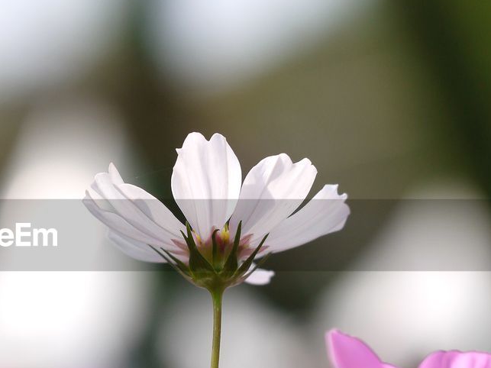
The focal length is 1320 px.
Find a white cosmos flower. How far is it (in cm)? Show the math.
Pixel: (218, 209)
Endpoints: (91, 211), (347, 205)
Span in the image = √((347 − 91)² + (211 − 205)²) = 256 px
Physical span ≈ 6.3 cm
Distance = focal length × physical span ÷ span in the image = 1320 × 6.3 ÷ 256 = 32.5 cm
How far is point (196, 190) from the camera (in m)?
0.331
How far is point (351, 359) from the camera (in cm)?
29.2
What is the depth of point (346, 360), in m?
0.291
